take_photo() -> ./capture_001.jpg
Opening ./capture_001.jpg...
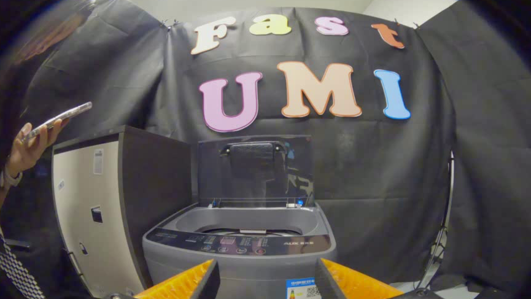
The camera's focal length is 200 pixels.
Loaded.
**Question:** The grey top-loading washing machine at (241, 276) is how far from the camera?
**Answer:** 9.0 inches.

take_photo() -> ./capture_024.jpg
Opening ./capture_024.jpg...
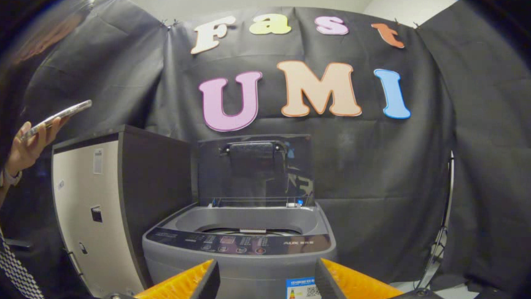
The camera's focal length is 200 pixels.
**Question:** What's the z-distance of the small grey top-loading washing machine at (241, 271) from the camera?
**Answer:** 9.1 inches.

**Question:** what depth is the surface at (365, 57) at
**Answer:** 31.3 inches.

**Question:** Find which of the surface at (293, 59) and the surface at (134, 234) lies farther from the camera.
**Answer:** The surface at (293, 59).

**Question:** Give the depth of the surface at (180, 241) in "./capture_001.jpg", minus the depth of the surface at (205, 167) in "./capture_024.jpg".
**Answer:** -11.1 inches.

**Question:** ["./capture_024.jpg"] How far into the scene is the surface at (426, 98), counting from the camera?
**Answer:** 28.6 inches.

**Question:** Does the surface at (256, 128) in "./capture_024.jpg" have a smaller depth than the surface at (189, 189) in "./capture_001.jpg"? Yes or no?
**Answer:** No.

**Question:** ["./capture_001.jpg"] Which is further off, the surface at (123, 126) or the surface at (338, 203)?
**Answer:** The surface at (338, 203).

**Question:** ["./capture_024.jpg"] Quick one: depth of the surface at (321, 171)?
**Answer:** 29.5 inches.

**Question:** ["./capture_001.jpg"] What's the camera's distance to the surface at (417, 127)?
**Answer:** 28.5 inches.

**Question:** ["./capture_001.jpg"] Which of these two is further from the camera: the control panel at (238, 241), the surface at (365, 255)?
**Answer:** The surface at (365, 255).

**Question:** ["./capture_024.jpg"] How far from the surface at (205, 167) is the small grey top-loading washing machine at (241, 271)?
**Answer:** 15.7 inches.

